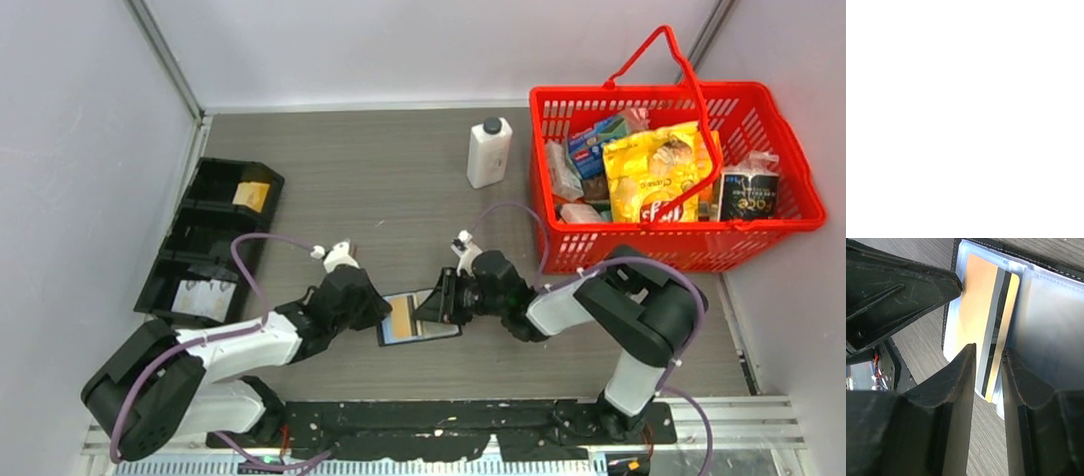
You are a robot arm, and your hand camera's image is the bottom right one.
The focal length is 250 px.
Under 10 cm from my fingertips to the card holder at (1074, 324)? Yes
